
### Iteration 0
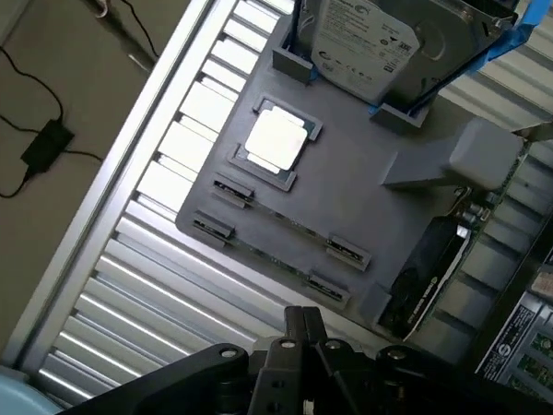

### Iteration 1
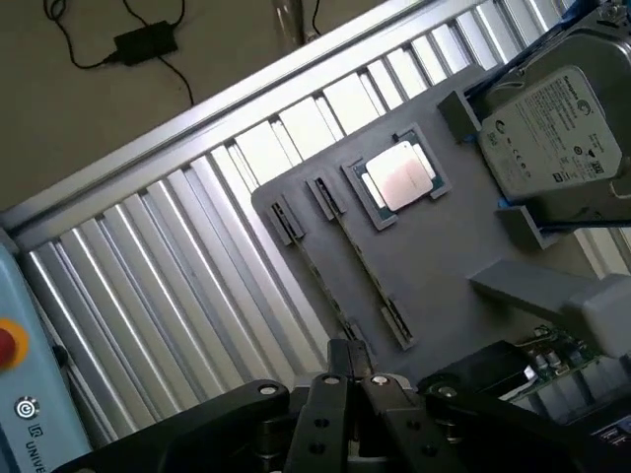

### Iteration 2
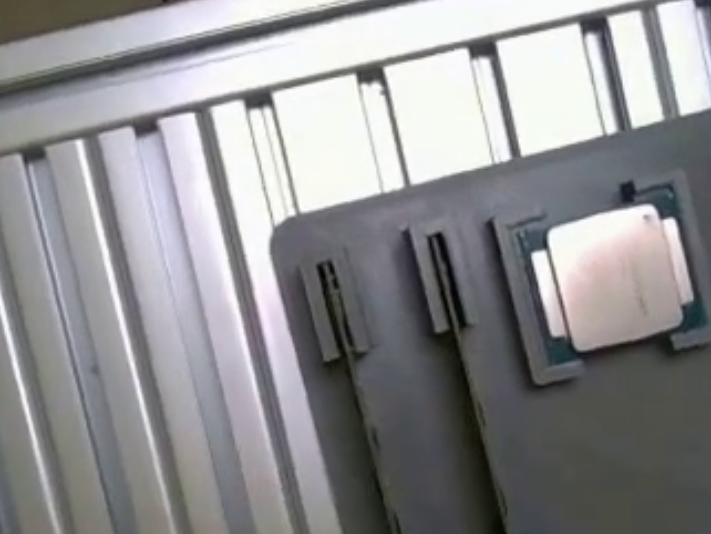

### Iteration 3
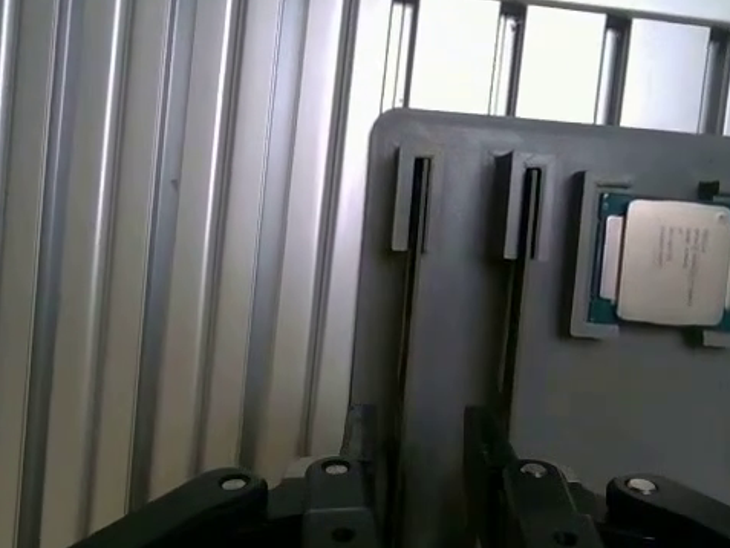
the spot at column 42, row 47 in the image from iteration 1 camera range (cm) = 113.9
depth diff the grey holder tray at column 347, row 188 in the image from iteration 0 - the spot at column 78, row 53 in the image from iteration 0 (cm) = -83.7
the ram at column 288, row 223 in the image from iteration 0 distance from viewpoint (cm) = 31.1
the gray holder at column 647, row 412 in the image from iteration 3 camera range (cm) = 22.1
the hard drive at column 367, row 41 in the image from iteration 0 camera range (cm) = 22.1
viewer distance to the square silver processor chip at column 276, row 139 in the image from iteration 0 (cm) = 29.7
